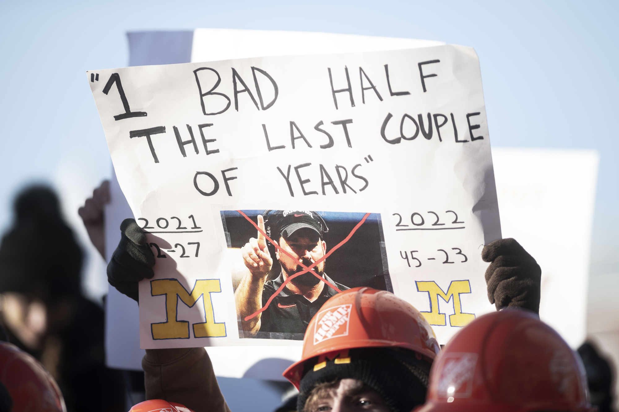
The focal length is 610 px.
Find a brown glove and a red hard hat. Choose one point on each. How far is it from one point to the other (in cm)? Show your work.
Brown glove: pixel (512, 276), depth ≈ 104.6 cm
Red hard hat: pixel (364, 327), depth ≈ 95.2 cm
Difference in the image plane ≈ 26.9 cm
Depth difference = 104.6 - 95.2 = 9.4 cm
Total distance = sqrt(difference in the image plane^2 + depth difference^2) = sqrt(26.9^2 + 9.4^2) = 28.5 cm
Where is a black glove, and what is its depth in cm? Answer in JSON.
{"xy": [130, 260], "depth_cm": 112.7}
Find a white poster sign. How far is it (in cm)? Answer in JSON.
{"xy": [304, 187], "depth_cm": 110.3}
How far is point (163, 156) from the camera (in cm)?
113.2
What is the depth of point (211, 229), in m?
1.139
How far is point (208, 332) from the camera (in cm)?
115.1
